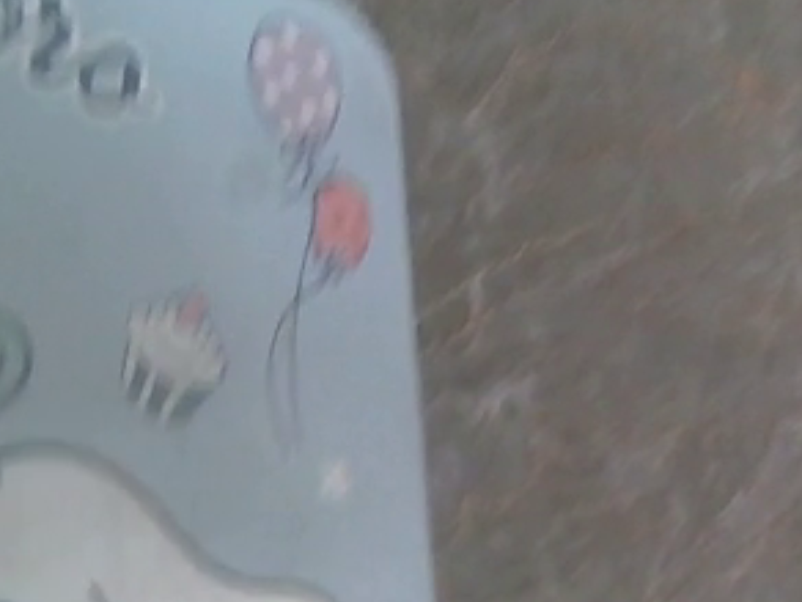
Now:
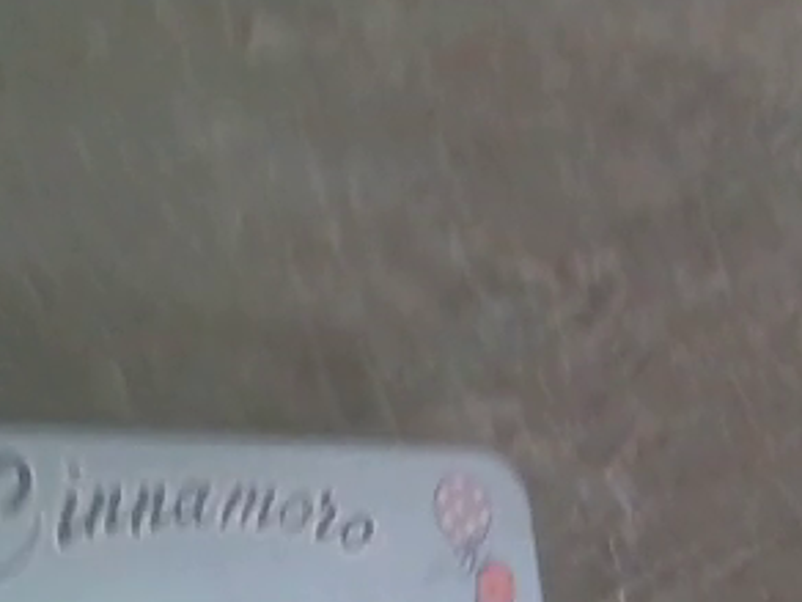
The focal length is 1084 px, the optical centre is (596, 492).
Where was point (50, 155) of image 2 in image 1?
out of view
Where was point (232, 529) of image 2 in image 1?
out of view
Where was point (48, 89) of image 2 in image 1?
out of view
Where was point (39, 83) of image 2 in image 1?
out of view
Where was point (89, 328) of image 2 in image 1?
out of view
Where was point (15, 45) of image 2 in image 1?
out of view
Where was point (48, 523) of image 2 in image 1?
out of view
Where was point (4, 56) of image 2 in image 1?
out of view
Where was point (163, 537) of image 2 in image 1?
out of view
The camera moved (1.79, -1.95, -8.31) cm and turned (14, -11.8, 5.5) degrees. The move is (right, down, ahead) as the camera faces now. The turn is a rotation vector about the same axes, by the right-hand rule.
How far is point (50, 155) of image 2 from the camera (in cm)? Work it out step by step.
Same point in image 1: out of view, so can't triangulate
Estimated depth ~ 28.2 cm
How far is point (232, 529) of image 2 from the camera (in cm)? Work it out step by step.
Same point in image 1: out of view, so can't triangulate
Estimated depth ~ 21.0 cm
